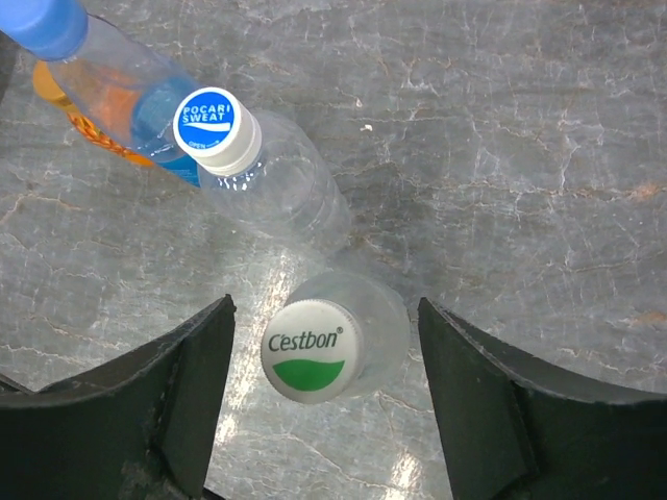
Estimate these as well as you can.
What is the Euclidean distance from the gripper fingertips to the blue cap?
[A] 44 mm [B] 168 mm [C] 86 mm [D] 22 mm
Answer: [B] 168 mm
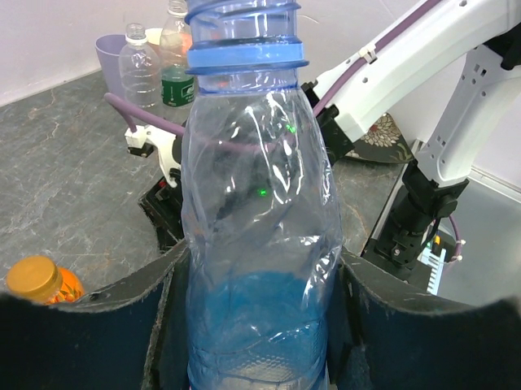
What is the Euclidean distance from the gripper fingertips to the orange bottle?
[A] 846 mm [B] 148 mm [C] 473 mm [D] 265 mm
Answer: [D] 265 mm
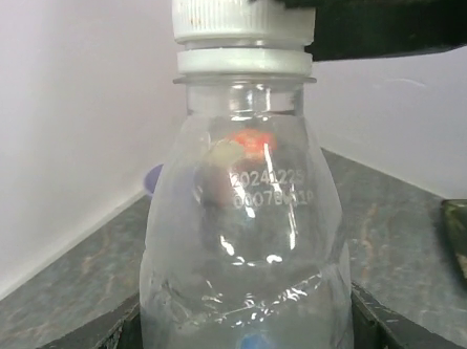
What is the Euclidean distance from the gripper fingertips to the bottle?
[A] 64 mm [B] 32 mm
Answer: [A] 64 mm
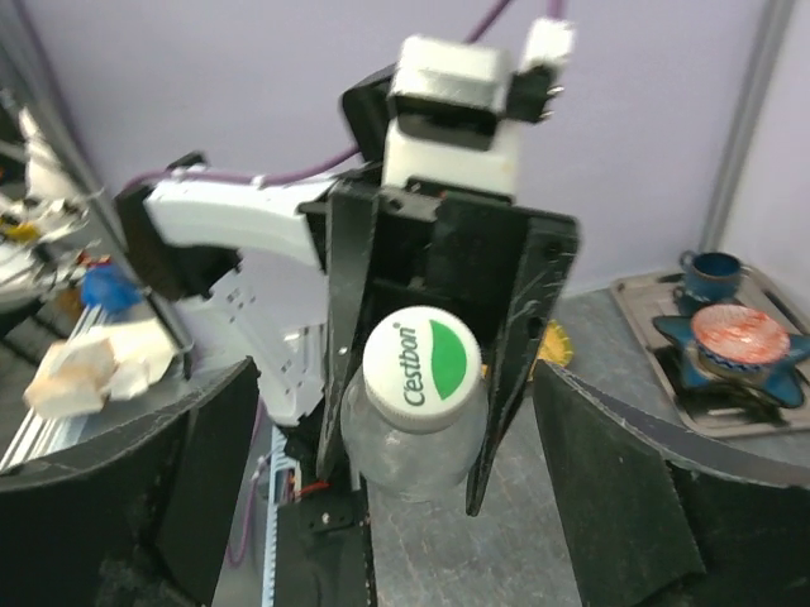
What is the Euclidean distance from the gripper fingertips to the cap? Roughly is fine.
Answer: 21 mm.
